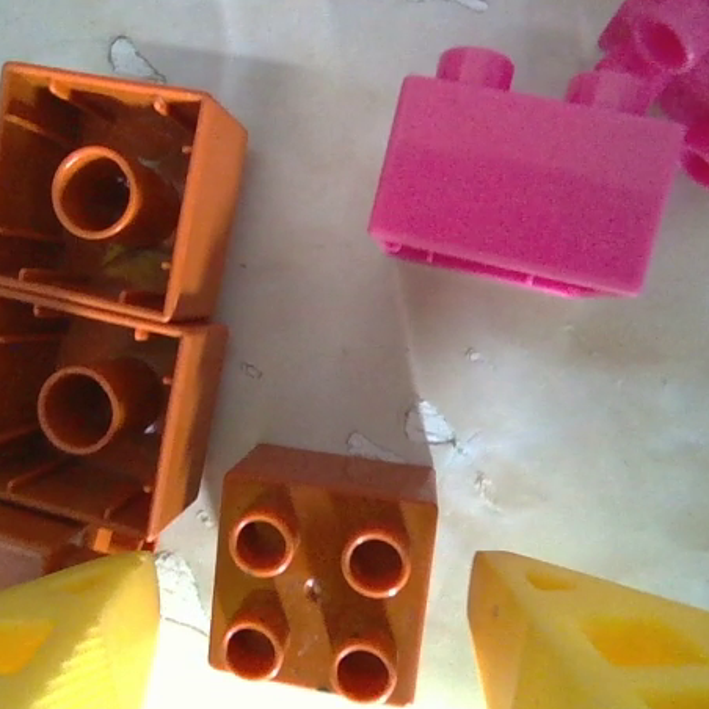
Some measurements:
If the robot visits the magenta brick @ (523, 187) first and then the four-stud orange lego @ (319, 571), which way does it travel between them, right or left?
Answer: Left
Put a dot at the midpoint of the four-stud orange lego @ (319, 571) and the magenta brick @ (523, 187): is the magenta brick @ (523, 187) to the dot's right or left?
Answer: Right
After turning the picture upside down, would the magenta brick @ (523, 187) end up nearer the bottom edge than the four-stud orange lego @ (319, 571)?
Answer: Yes
